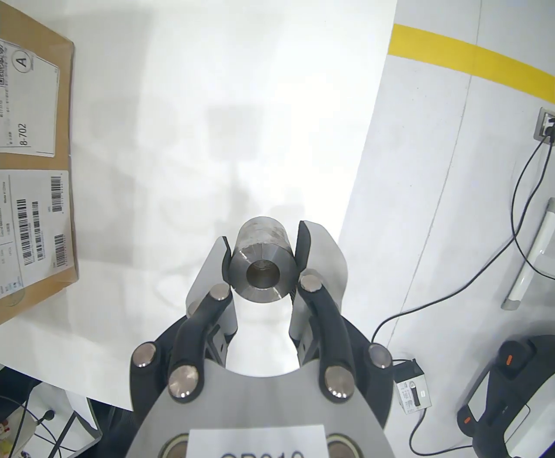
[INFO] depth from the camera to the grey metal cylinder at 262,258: 98 millimeters.
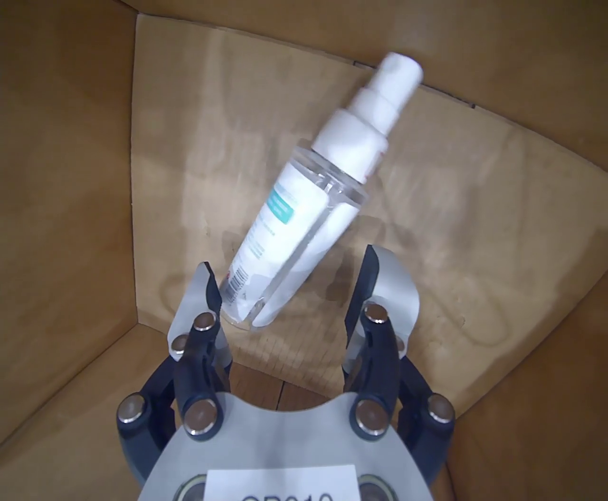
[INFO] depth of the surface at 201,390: 67 millimeters.
